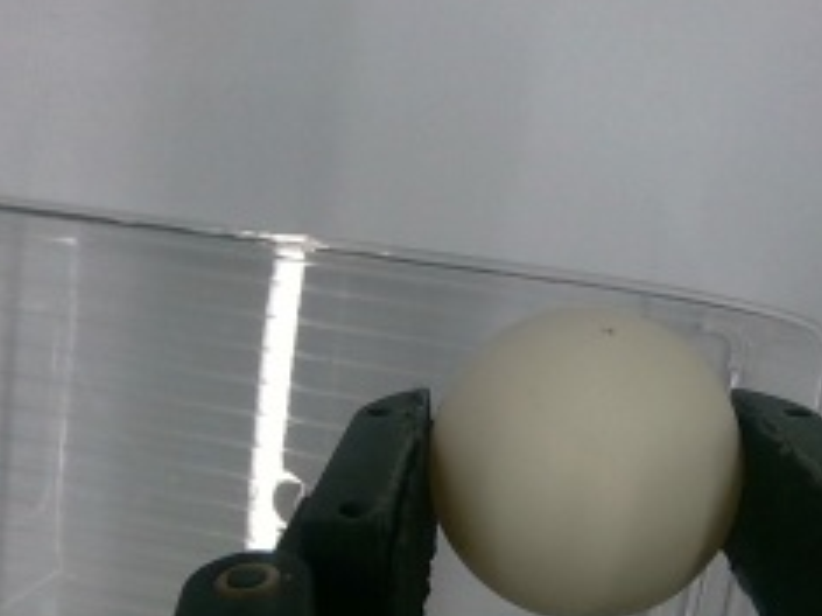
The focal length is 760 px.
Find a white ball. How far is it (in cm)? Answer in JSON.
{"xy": [582, 428], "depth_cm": 7.6}
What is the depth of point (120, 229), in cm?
23.9
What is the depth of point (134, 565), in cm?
25.8
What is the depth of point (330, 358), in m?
0.239
